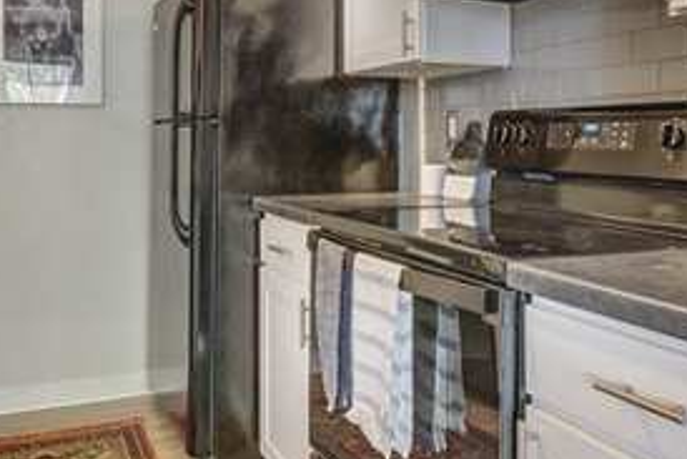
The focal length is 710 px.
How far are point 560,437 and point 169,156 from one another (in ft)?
7.02

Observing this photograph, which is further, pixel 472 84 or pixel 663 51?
pixel 472 84

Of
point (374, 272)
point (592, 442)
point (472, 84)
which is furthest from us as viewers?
point (472, 84)

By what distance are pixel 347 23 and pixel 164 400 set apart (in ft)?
5.59

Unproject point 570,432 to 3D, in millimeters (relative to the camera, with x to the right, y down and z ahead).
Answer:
(325, 287, 1120)

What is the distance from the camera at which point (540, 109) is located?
205 cm

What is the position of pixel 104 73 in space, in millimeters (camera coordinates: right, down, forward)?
(-1072, -695, 3050)

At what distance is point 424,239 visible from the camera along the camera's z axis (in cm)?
145

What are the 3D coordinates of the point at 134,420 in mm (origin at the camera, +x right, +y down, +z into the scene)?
(-855, 754, 2959)

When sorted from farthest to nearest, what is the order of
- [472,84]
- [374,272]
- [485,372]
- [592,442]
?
[472,84], [374,272], [485,372], [592,442]

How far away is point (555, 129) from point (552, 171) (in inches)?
4.5

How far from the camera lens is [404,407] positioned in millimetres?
1538

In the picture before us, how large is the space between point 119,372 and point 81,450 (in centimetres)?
62

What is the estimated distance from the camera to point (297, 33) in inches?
97.7

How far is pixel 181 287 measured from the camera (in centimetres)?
271

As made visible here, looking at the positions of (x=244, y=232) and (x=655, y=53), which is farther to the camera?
(x=244, y=232)

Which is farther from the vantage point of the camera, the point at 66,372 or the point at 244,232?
the point at 66,372

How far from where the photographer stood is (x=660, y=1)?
167cm

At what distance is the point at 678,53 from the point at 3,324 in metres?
2.71

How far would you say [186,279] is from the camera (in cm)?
261

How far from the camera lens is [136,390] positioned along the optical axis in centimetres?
329

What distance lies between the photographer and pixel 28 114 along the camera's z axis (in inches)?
116

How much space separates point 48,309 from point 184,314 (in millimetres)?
789
